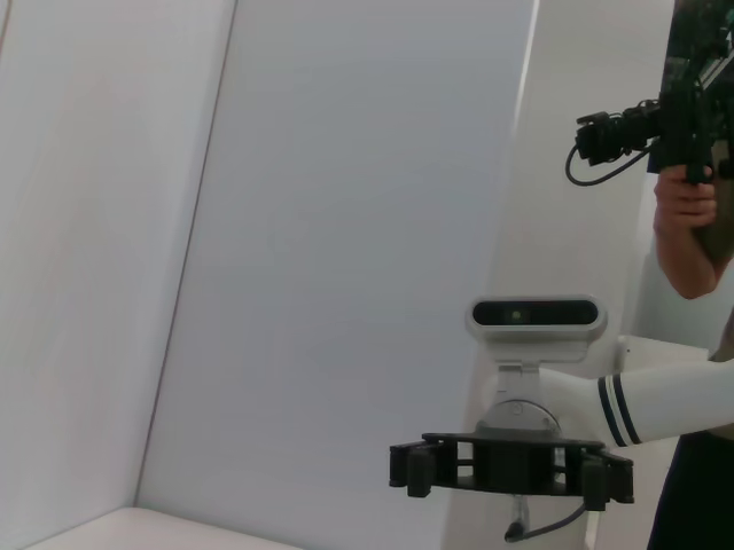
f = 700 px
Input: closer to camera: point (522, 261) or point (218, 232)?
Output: point (218, 232)
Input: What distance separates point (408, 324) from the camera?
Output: roughly 835 millimeters
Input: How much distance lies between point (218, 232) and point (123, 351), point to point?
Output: roughly 198 millimeters
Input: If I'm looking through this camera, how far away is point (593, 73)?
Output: roughly 1848 millimeters
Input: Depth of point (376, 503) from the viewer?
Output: roughly 822 millimeters
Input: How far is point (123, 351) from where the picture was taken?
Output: roughly 795 millimeters
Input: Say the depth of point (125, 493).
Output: roughly 852 millimeters
